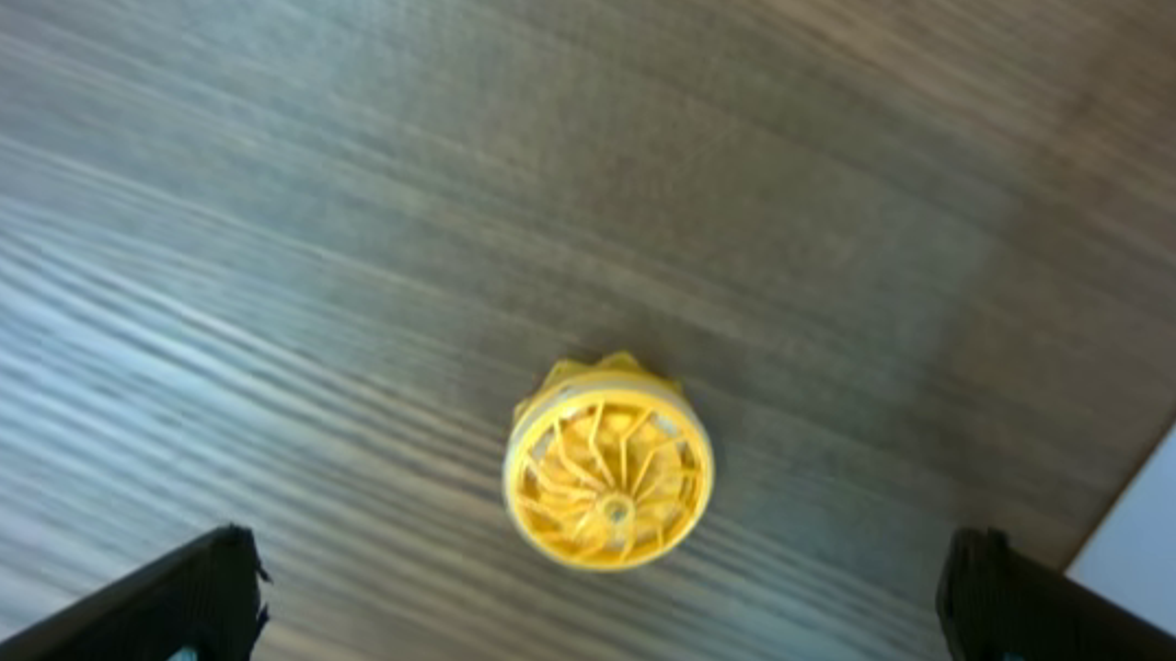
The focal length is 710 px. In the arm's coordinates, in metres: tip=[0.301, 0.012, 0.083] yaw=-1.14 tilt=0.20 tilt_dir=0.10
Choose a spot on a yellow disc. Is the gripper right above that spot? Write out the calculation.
Yellow disc: at (609, 460)
Spot straight below the gripper: (579, 364)
Gap right in the image ≈ 0.007 m
Gap up in the image ≈ -0.022 m
Image right, in the arm's axes = (cos(yaw), sin(yaw)) = (cos(-1.14), sin(-1.14)) = (0.418, -0.909)
Image up, in the arm's axes = (-sin(yaw), cos(yaw)) = (0.909, 0.418)
Move = gap right · image right + gap up · image up = 0.007 · (0.418, -0.909) + (-0.022) · (0.909, 0.418) = (-0.017, -0.016) m
New position = tip + move = (0.301, 0.012) + (-0.017, -0.016) = (0.284, -0.004) m
Distance to move = √((-0.017)² + (-0.016)²) = 0.023 m
Lined up (within 0.02 m)? 0.023 ≥ 0.02, so no
